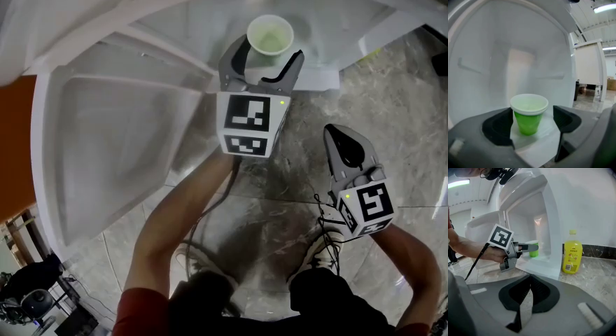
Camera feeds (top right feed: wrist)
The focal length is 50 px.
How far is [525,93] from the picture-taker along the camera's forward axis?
0.220 meters

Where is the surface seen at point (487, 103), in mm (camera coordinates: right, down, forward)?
(-149, 69, 136)

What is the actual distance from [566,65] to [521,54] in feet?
0.570

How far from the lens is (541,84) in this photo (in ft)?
0.681

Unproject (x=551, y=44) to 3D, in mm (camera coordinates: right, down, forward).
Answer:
(72, -147, 154)

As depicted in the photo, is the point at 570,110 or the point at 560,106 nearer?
the point at 570,110

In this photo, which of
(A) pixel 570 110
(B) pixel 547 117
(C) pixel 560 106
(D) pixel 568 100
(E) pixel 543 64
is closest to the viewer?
(A) pixel 570 110

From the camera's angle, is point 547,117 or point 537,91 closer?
point 547,117

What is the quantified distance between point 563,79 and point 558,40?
0.133 metres

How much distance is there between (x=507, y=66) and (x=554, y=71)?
168 mm

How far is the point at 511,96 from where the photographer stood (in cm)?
19.0

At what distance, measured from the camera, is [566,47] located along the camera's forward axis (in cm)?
11.5

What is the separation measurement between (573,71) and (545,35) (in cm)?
15.8

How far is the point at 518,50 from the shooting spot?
187 millimetres

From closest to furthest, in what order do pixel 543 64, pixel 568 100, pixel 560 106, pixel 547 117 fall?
pixel 560 106, pixel 568 100, pixel 547 117, pixel 543 64

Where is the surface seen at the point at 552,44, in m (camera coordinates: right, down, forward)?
(0.077, -0.144, 0.148)

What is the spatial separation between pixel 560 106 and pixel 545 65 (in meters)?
0.154

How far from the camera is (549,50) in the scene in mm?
168

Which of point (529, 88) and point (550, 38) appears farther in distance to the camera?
point (529, 88)

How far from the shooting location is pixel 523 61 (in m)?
0.204

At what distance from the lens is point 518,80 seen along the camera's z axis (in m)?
0.201

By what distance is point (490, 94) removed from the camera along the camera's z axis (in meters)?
0.145

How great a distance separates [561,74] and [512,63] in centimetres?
17.7
